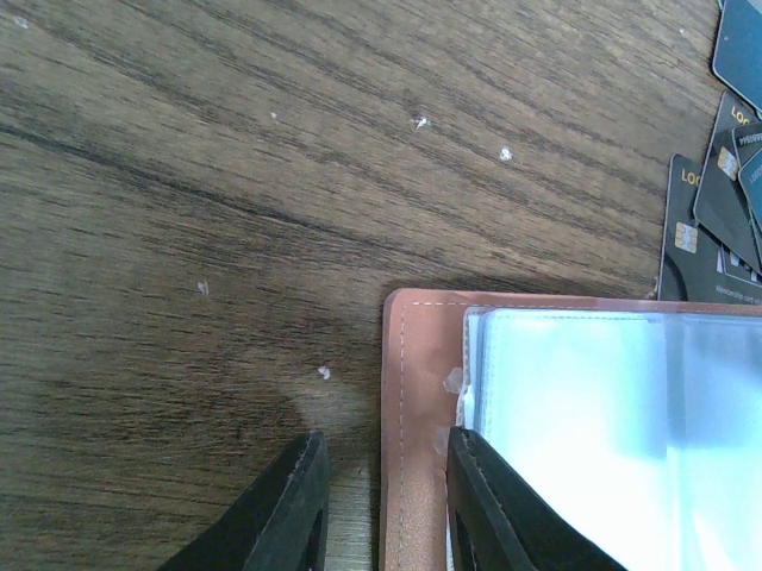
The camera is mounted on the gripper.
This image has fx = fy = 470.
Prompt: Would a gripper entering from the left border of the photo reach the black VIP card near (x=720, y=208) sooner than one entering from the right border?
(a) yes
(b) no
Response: (b) no

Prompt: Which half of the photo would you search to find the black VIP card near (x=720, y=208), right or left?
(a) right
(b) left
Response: (a) right

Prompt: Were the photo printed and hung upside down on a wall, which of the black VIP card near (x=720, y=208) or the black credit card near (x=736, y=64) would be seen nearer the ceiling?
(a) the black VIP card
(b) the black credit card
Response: (a) the black VIP card

